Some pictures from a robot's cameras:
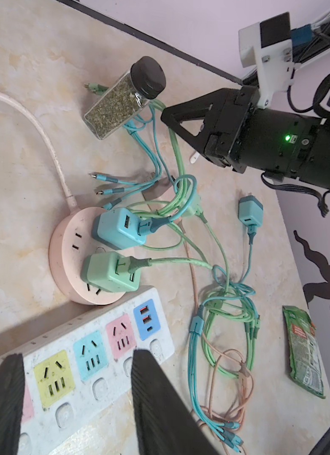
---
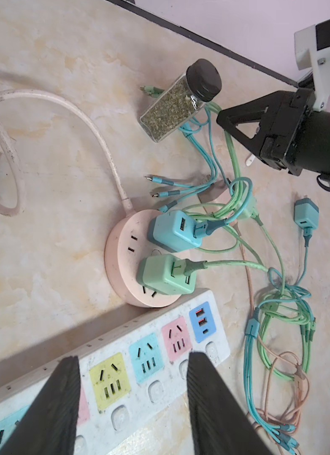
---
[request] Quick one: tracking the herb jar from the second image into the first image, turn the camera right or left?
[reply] left
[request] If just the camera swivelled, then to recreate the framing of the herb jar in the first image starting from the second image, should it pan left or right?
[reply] right
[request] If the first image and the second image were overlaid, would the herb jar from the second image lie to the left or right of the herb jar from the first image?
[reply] right
